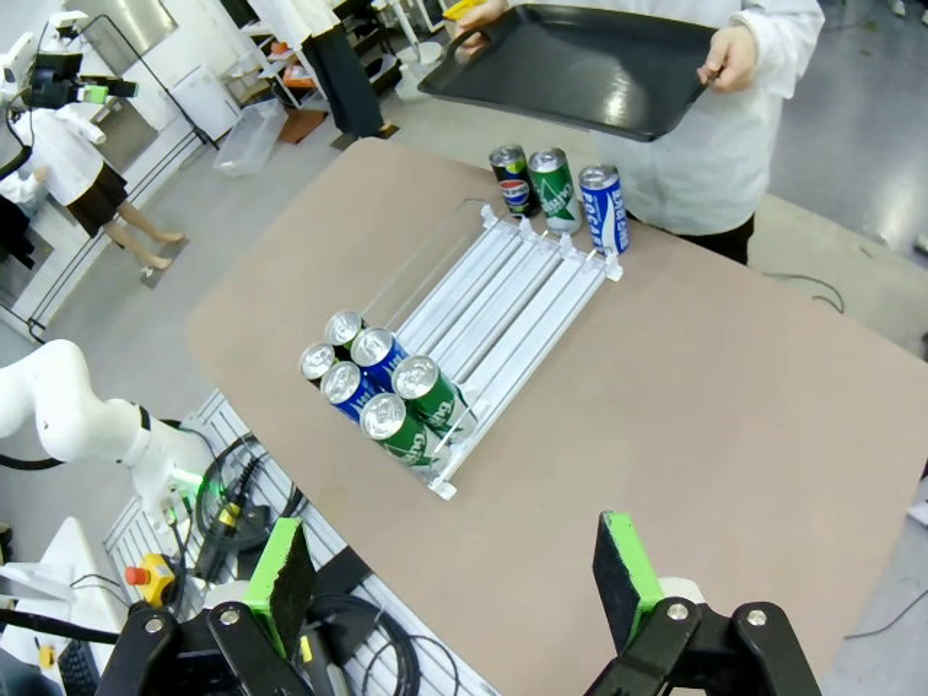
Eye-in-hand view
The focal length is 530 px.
1. Give your best guess for how wide the green can at (387, 424) is. Answer in centimetres. Just the number.
4.5
2. Which of the green can at (387, 424) and the rack at (508, 297) is at the greater distance from the camera?
rack
